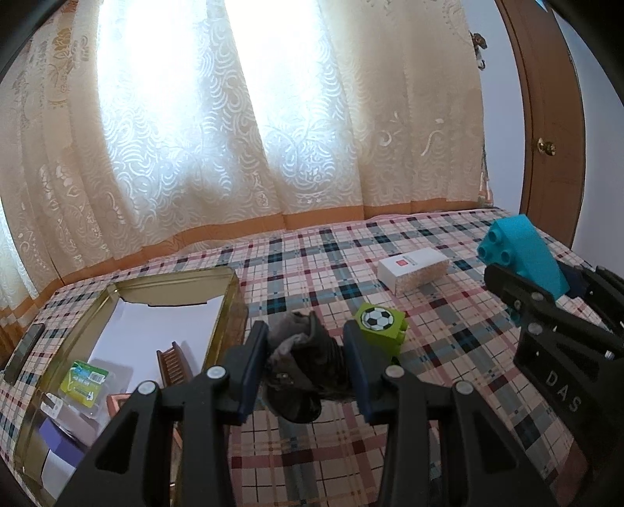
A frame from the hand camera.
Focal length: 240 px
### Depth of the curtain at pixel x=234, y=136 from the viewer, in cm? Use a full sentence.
Seen from the camera, the curtain at pixel x=234, y=136 lies at a depth of 31.4 centimetres.

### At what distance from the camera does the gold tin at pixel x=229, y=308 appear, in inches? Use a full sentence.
In this image, the depth of the gold tin at pixel x=229, y=308 is roughly 7.7 inches.

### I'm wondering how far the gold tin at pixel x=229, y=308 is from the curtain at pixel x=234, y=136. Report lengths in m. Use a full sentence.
Taking depth into account, the curtain at pixel x=234, y=136 and the gold tin at pixel x=229, y=308 are 0.266 metres apart.

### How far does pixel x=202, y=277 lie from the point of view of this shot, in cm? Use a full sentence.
Relative to the camera, pixel x=202, y=277 sits at a depth of 24.8 centimetres.

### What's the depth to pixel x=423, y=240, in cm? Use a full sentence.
From the lens, pixel x=423, y=240 is about 34.8 centimetres away.

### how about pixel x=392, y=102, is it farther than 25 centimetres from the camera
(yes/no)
yes

